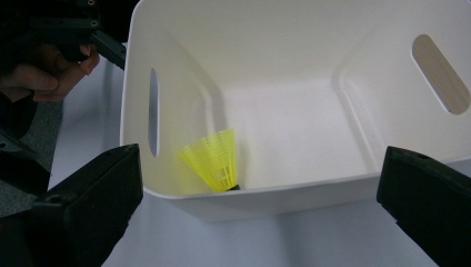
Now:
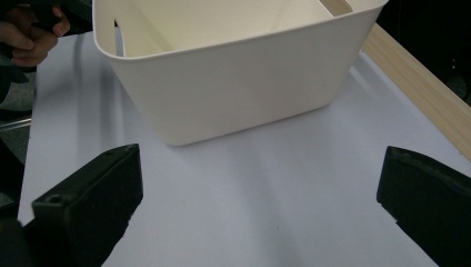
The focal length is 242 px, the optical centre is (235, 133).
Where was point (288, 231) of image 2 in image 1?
out of view
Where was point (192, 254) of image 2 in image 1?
out of view
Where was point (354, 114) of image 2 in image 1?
hidden
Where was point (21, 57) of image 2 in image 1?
[44, 94]
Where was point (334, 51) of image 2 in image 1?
hidden
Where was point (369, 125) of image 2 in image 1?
hidden
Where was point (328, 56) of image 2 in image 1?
hidden
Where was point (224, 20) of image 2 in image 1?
[283, 59]
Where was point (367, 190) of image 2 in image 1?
out of view
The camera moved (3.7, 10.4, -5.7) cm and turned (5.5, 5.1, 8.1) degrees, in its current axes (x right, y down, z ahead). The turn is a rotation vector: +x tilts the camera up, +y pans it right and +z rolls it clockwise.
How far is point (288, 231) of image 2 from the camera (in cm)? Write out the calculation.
Match in image 1: out of view, so can't triangulate
Depth ≈ 24.6 cm
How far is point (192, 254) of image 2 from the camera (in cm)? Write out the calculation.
Match in image 1: out of view, so can't triangulate
Depth ≈ 23.6 cm
